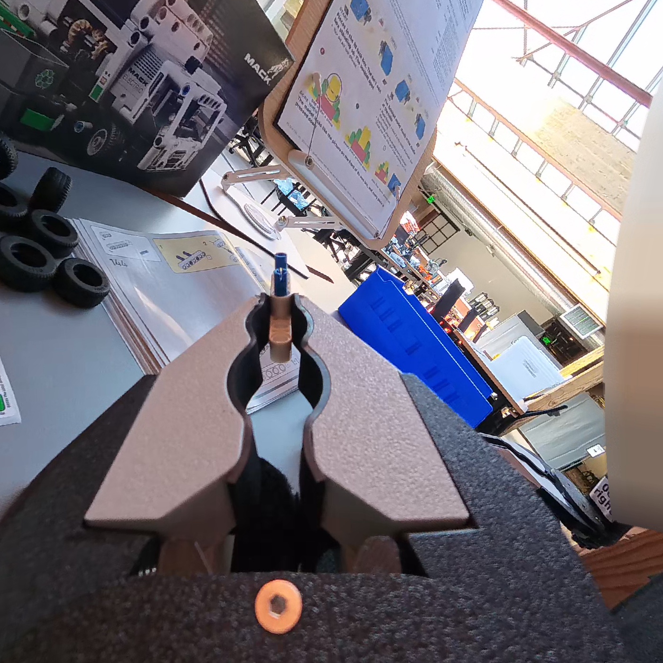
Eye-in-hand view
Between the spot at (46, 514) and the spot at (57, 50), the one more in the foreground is the spot at (46, 514).
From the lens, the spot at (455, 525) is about 2.6 inches away.
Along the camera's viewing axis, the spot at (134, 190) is 14.0 inches out.
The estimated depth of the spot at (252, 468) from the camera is 3.0 inches.
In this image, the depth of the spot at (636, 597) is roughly 12.0 inches.
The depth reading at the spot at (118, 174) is 13.4 inches.
